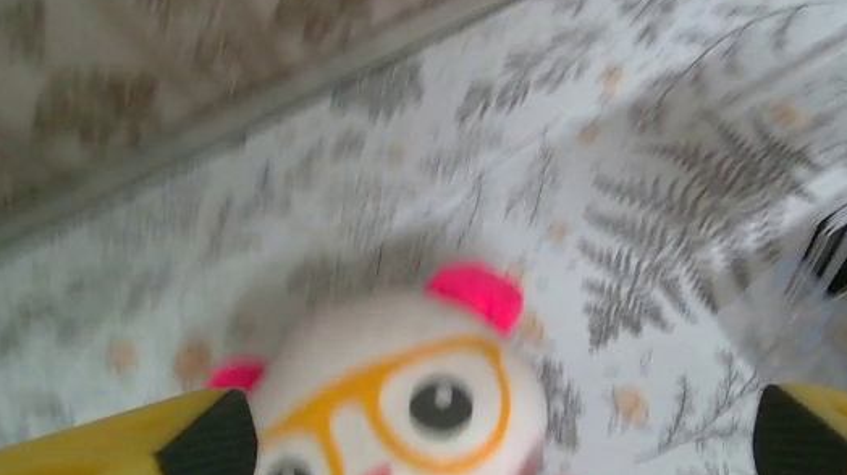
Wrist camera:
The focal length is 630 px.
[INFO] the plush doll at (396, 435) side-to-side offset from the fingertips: left by 3.3cm
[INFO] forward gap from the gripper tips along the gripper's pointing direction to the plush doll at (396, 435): 8.3cm
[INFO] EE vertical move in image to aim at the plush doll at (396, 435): down
